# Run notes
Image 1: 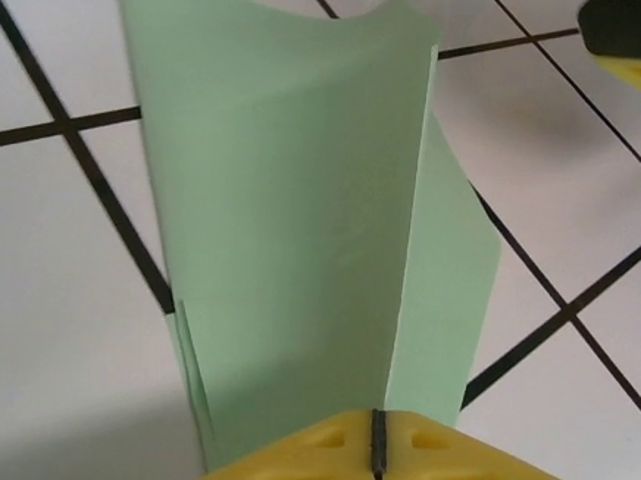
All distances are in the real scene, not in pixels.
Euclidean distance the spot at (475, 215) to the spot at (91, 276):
10.7 cm.
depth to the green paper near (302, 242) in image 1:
14.2 cm.
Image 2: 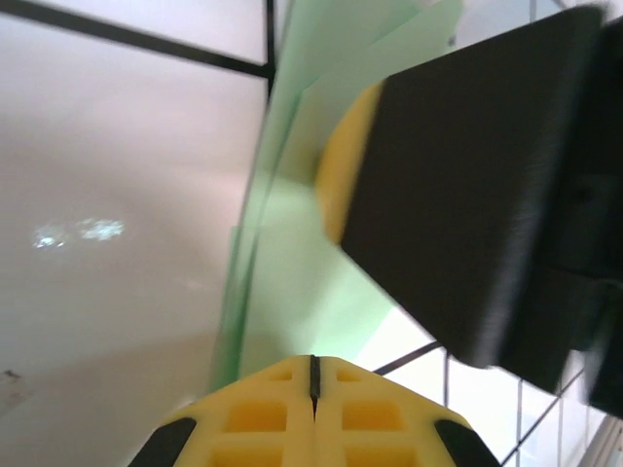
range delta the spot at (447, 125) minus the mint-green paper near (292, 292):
-4.4 cm.
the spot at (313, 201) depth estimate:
11.8 cm.
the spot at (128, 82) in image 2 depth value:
8.0 cm.
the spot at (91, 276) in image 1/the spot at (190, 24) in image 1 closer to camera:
The spot at (91, 276) in image 1.
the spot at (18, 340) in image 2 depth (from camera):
7.0 cm.
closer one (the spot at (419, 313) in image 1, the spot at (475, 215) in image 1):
The spot at (419, 313) in image 1.
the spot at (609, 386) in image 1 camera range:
15.5 cm.
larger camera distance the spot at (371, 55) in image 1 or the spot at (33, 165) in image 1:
The spot at (371, 55) in image 1.
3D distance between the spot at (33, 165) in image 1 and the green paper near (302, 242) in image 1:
6.1 cm.
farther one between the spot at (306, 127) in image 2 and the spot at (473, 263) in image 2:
The spot at (306, 127) in image 2.
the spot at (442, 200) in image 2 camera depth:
7.0 cm.
